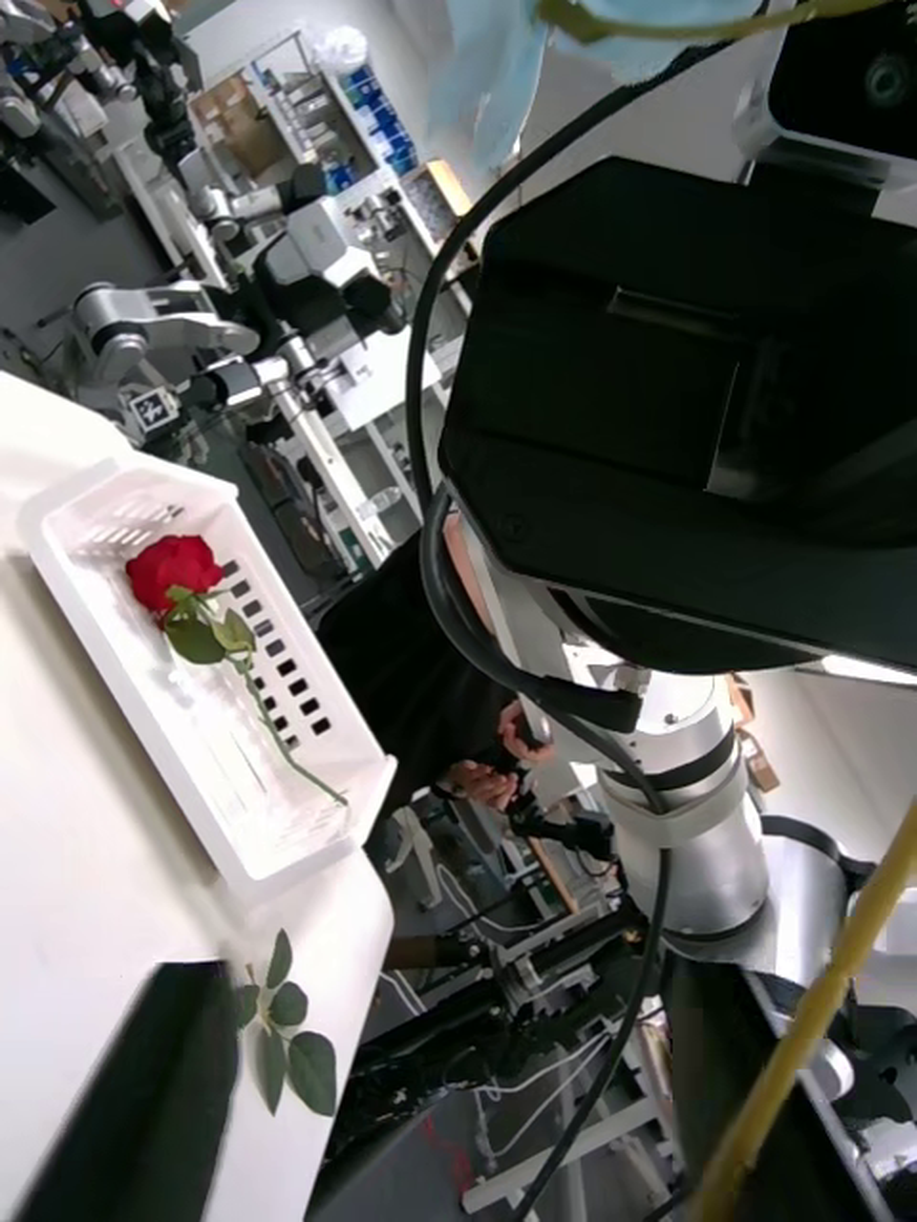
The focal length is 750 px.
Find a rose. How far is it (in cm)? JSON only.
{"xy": [151, 579], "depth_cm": 69.9}
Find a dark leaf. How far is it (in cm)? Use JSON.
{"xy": [314, 1072], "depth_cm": 56.4}
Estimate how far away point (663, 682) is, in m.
0.289
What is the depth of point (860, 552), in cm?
11.2
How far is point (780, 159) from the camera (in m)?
0.139
